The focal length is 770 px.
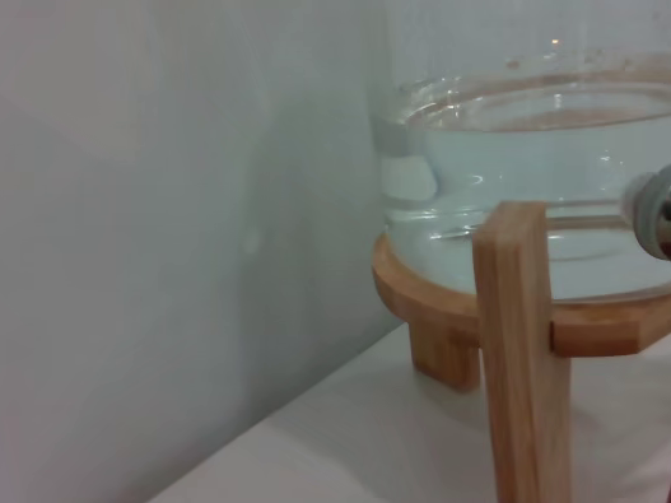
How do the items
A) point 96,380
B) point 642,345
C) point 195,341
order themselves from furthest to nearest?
point 195,341 > point 96,380 > point 642,345

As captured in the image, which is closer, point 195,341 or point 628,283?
point 628,283

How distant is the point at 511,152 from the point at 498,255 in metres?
0.05

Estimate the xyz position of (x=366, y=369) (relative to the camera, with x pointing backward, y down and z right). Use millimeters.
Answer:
(-435, 66, 17)

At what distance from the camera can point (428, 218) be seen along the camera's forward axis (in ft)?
0.92

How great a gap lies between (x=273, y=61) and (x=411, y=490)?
0.21 m

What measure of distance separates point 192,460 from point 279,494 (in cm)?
6.1

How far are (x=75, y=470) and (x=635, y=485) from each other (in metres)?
0.24

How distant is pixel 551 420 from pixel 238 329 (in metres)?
0.18

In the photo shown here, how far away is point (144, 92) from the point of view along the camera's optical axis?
331mm

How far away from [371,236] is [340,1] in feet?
0.44

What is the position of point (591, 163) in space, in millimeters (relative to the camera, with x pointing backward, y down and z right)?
(-243, -28, 81)

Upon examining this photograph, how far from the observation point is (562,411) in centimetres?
26.9

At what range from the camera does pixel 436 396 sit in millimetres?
401

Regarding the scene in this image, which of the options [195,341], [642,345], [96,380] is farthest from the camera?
[195,341]

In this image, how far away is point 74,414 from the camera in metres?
0.34

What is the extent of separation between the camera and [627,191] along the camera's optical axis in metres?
0.24

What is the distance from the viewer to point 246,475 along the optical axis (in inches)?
14.31

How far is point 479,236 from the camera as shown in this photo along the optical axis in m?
0.22

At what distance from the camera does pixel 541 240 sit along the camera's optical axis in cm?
23.6

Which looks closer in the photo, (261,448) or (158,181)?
(158,181)

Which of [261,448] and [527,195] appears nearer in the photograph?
[527,195]

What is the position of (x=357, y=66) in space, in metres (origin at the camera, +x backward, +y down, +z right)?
(-0.423, -0.101, 0.012)
